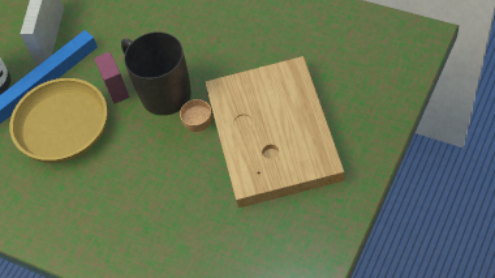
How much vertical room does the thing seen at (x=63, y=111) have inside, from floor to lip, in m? 0.018 metres.
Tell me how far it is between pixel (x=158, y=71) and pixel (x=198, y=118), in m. 0.104 metres.
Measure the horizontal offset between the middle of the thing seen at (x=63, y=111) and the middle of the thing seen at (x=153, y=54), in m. 0.156 metres.
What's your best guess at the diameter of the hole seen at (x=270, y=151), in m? 0.023 metres.
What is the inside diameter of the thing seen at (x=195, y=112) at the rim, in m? 0.042 metres.
